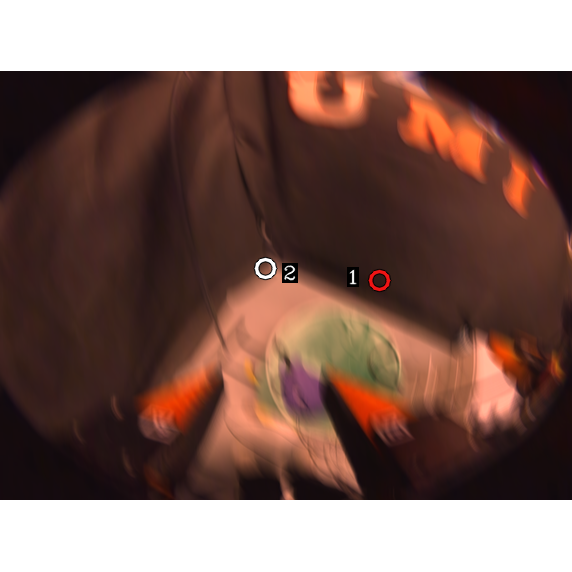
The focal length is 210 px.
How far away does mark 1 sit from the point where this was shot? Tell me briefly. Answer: From the viewpoint of this photo, mark 1 is 1.076 metres away.
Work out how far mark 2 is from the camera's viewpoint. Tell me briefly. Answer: The camera sees mark 2 at a depth of 1.239 metres.
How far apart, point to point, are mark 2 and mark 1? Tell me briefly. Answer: distance from mark 2 to mark 1 is roughly 0.692 metres
